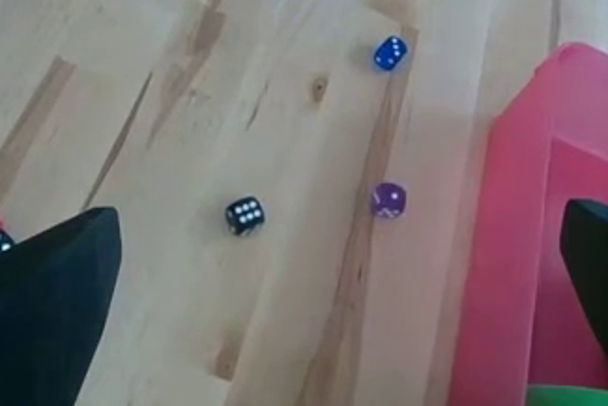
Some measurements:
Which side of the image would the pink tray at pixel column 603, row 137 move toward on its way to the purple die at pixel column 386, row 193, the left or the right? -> left
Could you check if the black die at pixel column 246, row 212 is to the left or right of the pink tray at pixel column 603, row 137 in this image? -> left
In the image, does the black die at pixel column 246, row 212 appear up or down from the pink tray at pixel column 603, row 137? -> down
